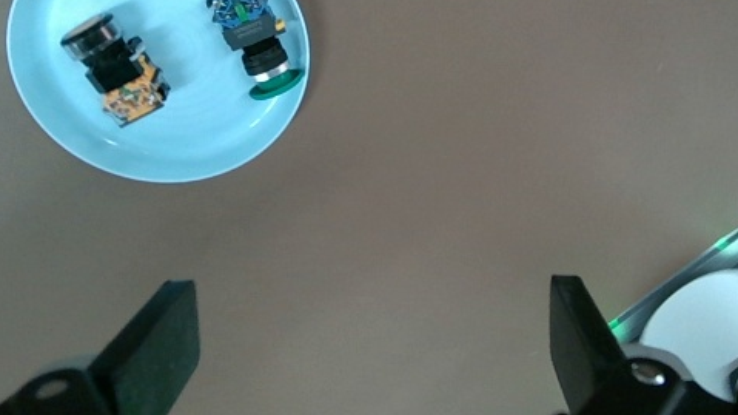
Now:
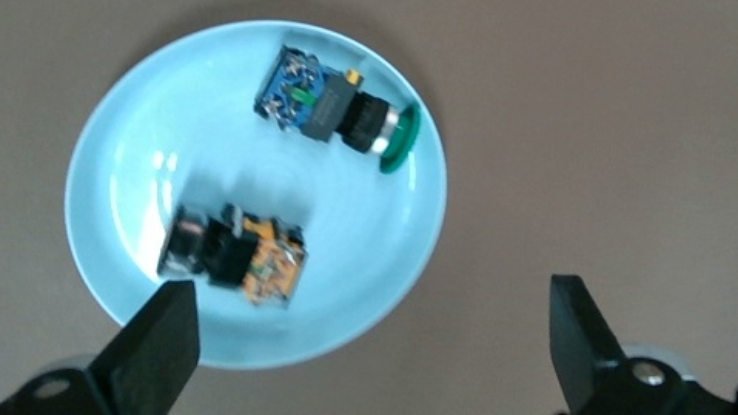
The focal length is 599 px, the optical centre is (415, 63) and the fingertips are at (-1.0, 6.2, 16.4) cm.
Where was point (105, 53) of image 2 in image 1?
out of view
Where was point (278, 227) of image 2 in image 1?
[157, 76]
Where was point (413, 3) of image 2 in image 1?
[350, 12]
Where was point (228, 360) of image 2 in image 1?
[54, 133]
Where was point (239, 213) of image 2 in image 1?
[142, 49]
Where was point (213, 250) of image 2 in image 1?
[108, 57]
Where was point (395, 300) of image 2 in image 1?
[193, 179]
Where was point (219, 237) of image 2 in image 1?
[119, 53]
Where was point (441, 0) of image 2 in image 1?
[368, 23]
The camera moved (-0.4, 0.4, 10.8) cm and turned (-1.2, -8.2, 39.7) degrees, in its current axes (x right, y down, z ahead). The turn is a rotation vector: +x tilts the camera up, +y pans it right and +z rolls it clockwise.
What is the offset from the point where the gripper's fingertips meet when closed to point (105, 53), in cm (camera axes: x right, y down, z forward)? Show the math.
Same point in image 1: out of view, so can't triangulate
Depth by eye ≈ 28.3 cm
Right of the camera = (x − centre x) × depth ÷ focal length = (105 − 415) × 28.3 ÷ 599 = -14.6 cm
Down from the camera = (y − centre y) × depth ÷ focal length = (53 − 63) × 28.3 ÷ 599 = -0.5 cm
From the fingertips = (right, down, depth) − fingertips = (-14.6, -0.5, 28.3) − (-1.0, 6.2, 16.4) = (-13.6, -6.7, 11.9) cm
Between the fingers? no
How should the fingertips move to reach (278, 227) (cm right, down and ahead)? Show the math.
Same point in image 1: (157, 76)
Lens distortion: small
With the camera's turn undone = (157, 76) rotated by (1.2, 8.2, -39.7) degrees = (307, 191)
Disparity in y = 191 − 227 = -36 px
Pixels from centre = 191 − 63 = 128 px
Depth = (focal length × move down − pixels from centre × move ahead) ÷ disparity = (599 × 0.4 − 128 × 10.8) ÷ (-36) = (239.6 − 1382.4) ÷ (-36) = -1142.8 ÷ (-36) = 31.7 cm
Right of the camera = (x − centre x) × depth ÷ focal length = (278 − 415) × 31.7 ÷ 599 = -7.3 cm
Down from the camera = (y − centre y) × depth ÷ focal length = (227 − 63) × 31.7 ÷ 599 = 8.7 cm
From the fingertips = (right, down, depth) − fingertips = (-7.3, 8.7, 31.7) − (-1.0, 6.2, 16.4) = (-6.3, 2.5, 15.3) cm
Between the fingers? no
